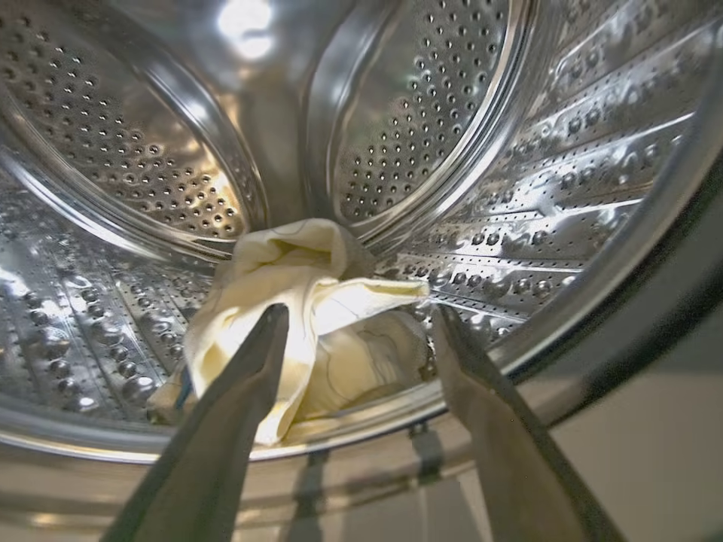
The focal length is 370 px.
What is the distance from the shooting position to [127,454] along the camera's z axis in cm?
16.2

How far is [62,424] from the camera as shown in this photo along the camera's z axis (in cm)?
16.5

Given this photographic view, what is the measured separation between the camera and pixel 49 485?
149 mm

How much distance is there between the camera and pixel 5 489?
0.459 feet

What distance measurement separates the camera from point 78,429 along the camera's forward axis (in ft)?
0.54

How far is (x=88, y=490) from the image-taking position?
0.502 feet
